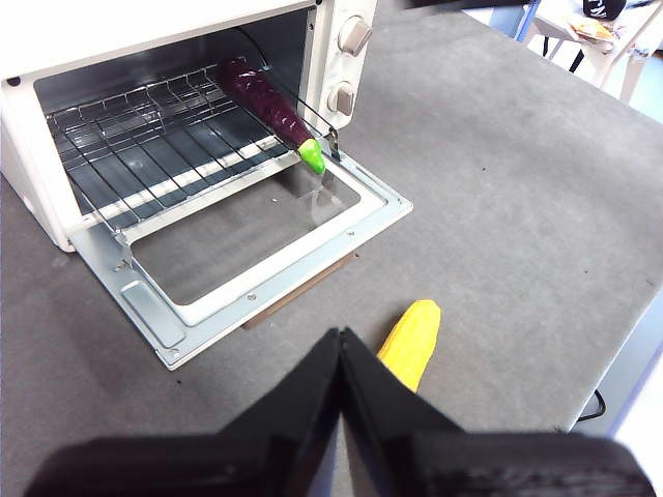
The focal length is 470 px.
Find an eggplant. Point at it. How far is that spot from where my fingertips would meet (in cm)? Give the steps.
Where the fingertips would meet: at (343, 361), depth ≈ 12.3 cm
Eggplant: at (244, 85), depth ≈ 48.9 cm
Forward = object depth - fingertip depth = 48.9 - 12.3 = 36.6 cm
Right of the fingertips ≈ -9.9 cm
Down from the fingertips ≈ -19.9 cm
Total distance = √(forward² + right² + down²) = √(36.6² + (-9.9)² + (-19.9)²) = 42.8 cm
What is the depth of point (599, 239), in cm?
58.2
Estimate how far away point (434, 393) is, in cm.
42.0
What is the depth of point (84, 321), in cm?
41.3
